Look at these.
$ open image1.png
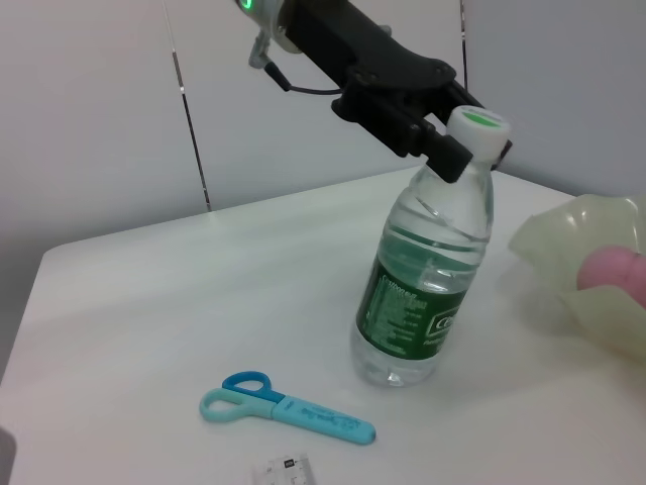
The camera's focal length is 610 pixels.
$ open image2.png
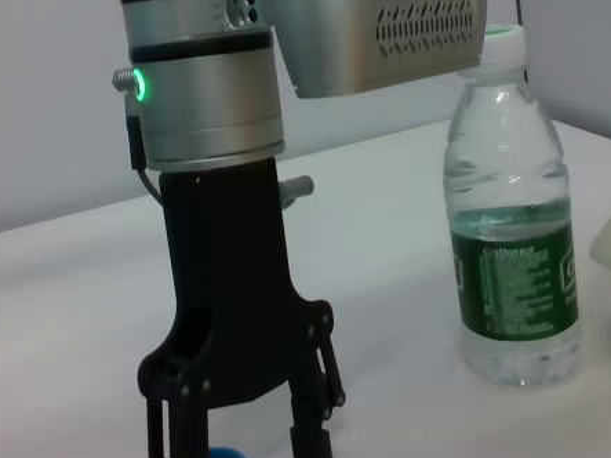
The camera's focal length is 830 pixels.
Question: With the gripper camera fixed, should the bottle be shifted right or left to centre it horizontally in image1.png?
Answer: left

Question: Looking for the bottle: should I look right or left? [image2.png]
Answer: right

